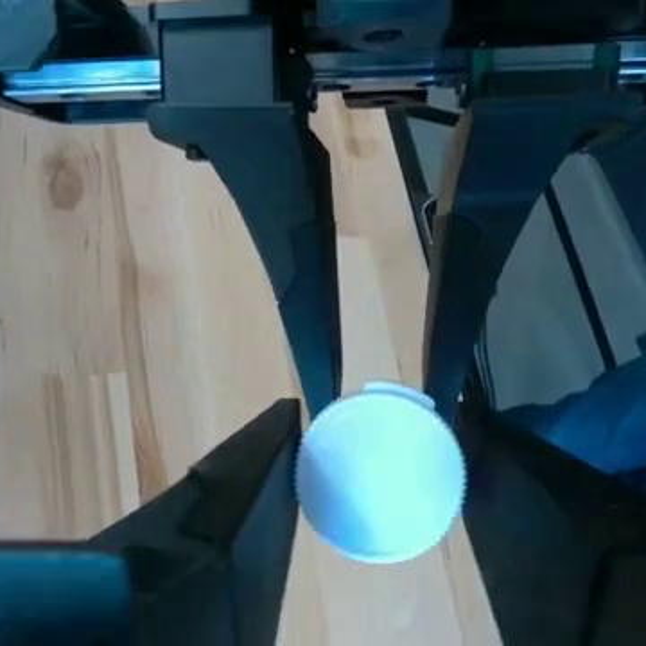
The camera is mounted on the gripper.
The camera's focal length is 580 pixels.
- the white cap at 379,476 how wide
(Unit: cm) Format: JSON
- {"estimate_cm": 2.5}
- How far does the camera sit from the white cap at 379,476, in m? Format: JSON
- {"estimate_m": 0.088}
